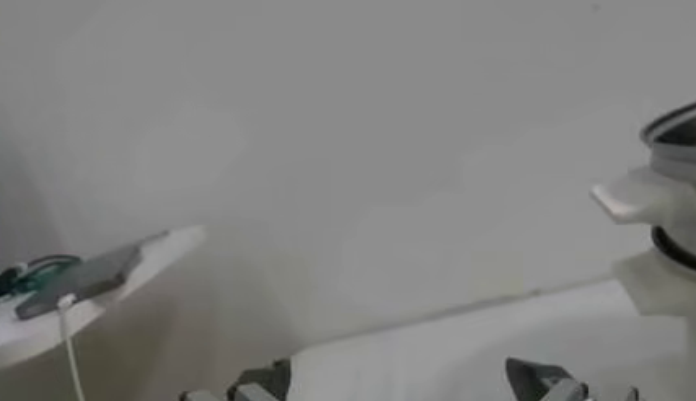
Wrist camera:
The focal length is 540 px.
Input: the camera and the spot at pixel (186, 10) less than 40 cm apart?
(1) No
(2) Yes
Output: (1)
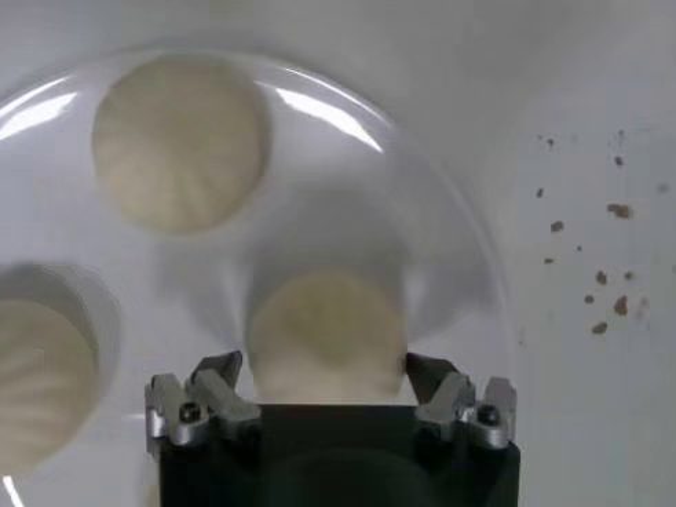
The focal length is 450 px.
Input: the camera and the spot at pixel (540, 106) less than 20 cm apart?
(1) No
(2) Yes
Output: (1)
